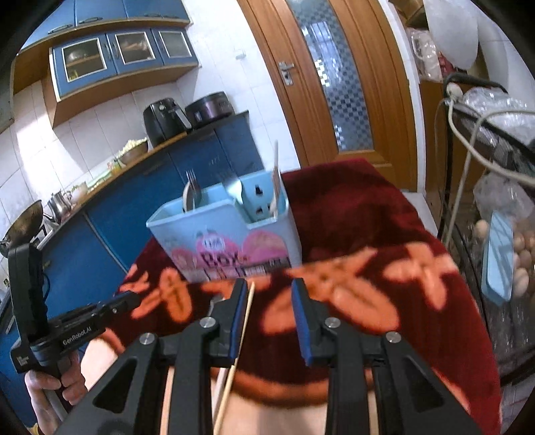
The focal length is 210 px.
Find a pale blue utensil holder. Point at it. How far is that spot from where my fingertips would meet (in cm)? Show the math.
Where the fingertips would meet: pixel (269, 288), depth ≈ 12.9 cm
Pale blue utensil holder: pixel (218, 215), depth ≈ 21.6 cm
Forward = object depth − fingertip depth = 21.6 − 12.9 = 8.7 cm
Right of the fingertips ≈ -5.5 cm
Down from the fingertips ≈ -5.5 cm
Straight-line distance = √(forward² + right² + down²) = √(8.7² + (-5.5)² + (-5.5)²) = 11.7 cm
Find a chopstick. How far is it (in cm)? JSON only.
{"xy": [225, 376], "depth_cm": 15.7}
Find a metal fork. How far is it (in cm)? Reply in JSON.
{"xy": [197, 194], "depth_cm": 26.3}
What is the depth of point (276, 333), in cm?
18.7
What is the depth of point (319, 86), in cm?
103.1
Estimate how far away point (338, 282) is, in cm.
20.9
